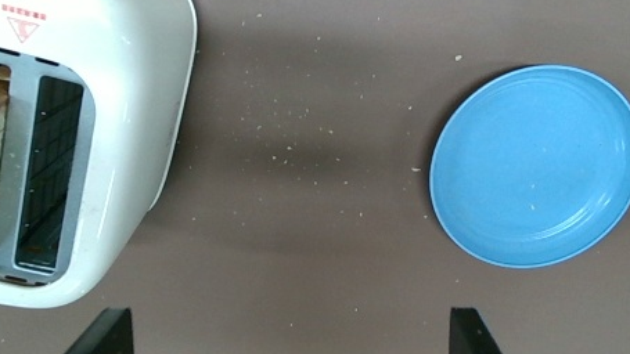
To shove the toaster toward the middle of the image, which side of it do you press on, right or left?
Left

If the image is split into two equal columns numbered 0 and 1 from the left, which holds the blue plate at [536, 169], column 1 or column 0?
Column 1

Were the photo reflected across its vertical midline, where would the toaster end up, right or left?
Right

